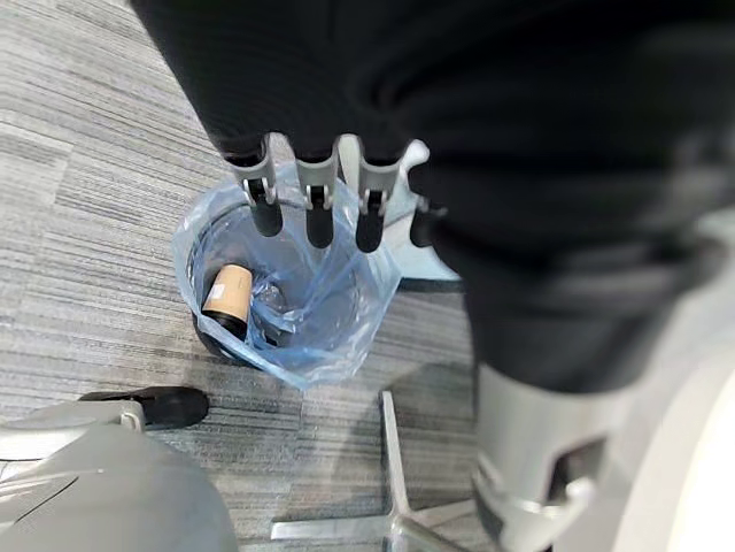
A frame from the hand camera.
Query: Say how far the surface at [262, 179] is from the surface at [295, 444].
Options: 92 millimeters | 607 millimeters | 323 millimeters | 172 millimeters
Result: 607 millimeters
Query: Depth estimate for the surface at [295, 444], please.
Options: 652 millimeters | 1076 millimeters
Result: 652 millimeters
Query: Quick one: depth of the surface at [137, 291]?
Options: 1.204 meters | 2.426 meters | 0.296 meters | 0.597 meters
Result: 0.597 meters
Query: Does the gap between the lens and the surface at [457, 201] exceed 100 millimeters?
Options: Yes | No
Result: No
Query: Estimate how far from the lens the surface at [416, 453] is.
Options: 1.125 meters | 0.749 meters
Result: 0.749 meters
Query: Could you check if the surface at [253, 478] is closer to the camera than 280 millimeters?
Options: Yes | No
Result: No
